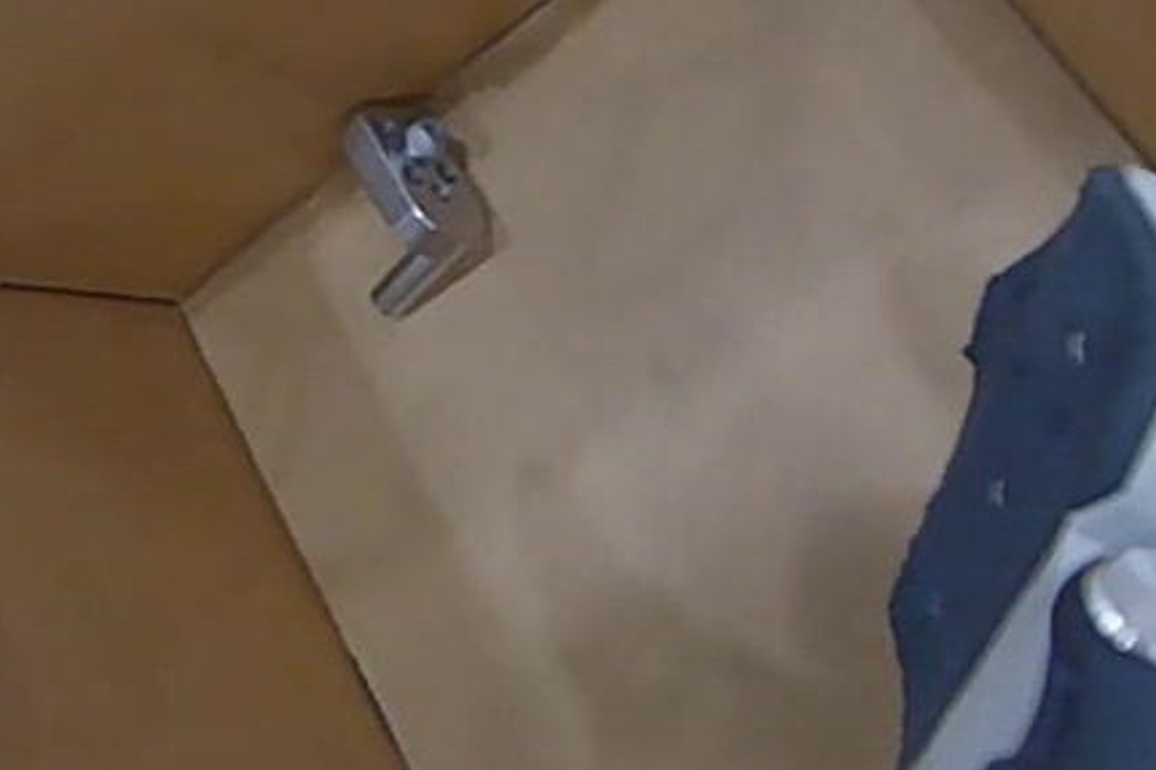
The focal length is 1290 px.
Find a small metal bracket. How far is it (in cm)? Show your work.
Pixel: (398, 151)
Edges: (405, 104), (438, 292)
Size in the image = √((438 − 405)² + (292 − 104)²) = 191 px
True size ≈ 4.3 cm
Distance = focal length × true size ÷ size in the image = 1290 × 4.3 ÷ 191 = 29.0 cm
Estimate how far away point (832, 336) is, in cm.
25.2
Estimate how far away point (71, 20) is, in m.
0.22
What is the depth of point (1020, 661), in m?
0.08
